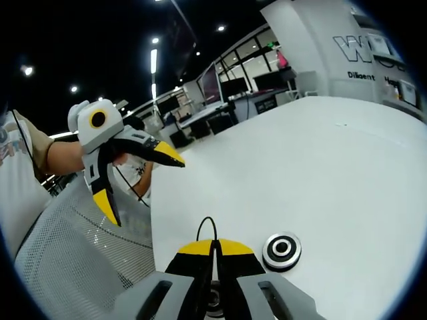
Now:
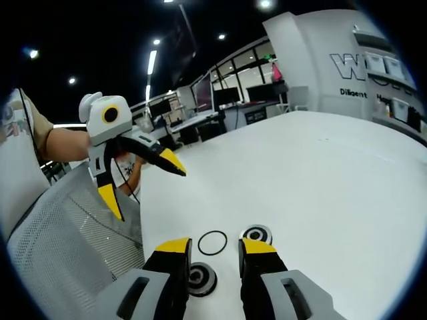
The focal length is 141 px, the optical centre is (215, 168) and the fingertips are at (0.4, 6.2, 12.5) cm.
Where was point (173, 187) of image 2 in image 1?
[185, 184]
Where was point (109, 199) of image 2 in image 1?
[103, 205]
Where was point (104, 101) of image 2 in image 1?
[89, 107]
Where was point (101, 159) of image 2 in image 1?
[95, 165]
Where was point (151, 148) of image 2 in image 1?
[144, 144]
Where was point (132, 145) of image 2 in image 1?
[127, 145]
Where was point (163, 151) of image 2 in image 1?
[158, 145]
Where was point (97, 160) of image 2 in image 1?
[91, 167]
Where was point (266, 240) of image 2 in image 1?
[295, 251]
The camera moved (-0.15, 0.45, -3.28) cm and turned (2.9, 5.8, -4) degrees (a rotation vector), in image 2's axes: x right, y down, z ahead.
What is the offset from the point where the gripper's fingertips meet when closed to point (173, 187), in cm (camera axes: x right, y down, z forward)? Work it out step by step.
Match in image 1: (185, 184)
Lens distortion: small
With the camera's turn undone = (185, 184) rotated by (-2.9, -5.8, 4) degrees = (168, 189)
Shift in x = 168 - 173 = -5 px, too small to triangulate
Depth ≈ 35.9 cm
Right of the camera ≈ -11.0 cm
Down from the camera ≈ 4.9 cm
From the fingertips = (right, down, depth) - fingertips = (-11.0, 4.9, 35.9) - (0.4, 6.2, 12.5) = (-11.4, -1.3, 23.4) cm
Between the fingers? no
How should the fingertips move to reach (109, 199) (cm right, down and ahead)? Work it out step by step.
Match in image 1: (103, 205)
Lens distortion: too large to triangulate
Depth ≈ 14.0 cm
Right of the camera ≈ -13.6 cm
Down from the camera ≈ 3.9 cm
From the fingertips = (right, down, depth) - fingertips = (-13.6, 3.9, 14.0) - (0.4, 6.2, 12.5) = (-14.0, -2.3, 1.5) cm
Between the fingers? no
